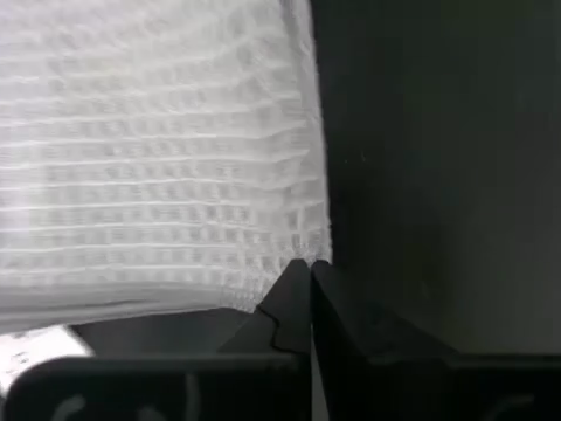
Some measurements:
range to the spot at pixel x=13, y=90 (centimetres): 13.5
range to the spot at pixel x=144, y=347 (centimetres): 13.9
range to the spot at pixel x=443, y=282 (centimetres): 13.8
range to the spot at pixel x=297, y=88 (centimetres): 13.6
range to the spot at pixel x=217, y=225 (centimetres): 13.4
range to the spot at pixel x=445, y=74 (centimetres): 13.5
